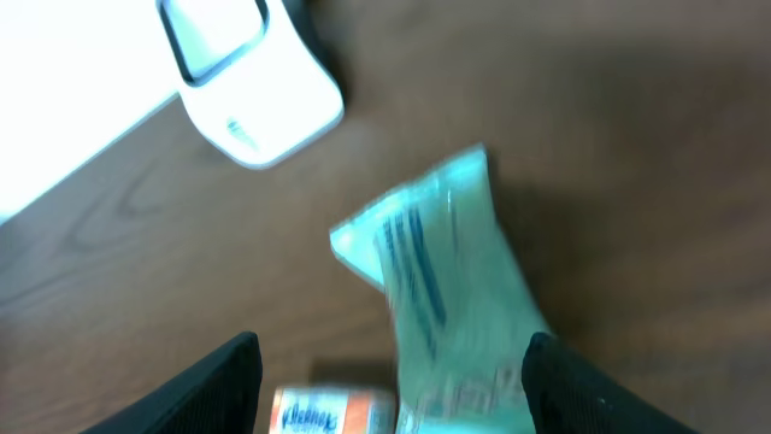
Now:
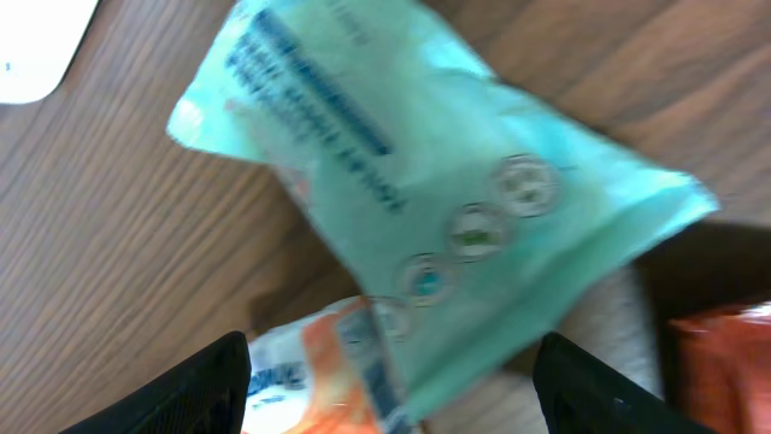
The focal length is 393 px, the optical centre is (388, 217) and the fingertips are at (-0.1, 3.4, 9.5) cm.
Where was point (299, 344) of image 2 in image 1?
[343, 406]
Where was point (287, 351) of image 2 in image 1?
[333, 406]
